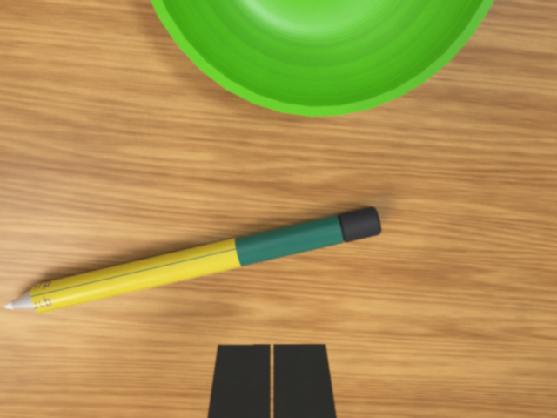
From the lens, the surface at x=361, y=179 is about 7.6 inches away.
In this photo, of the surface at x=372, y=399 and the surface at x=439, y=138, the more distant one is the surface at x=372, y=399.
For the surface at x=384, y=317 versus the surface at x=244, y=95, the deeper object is the surface at x=384, y=317.
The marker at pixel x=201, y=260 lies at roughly 7.6 inches from the camera.
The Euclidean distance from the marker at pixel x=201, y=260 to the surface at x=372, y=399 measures 4.2 inches.
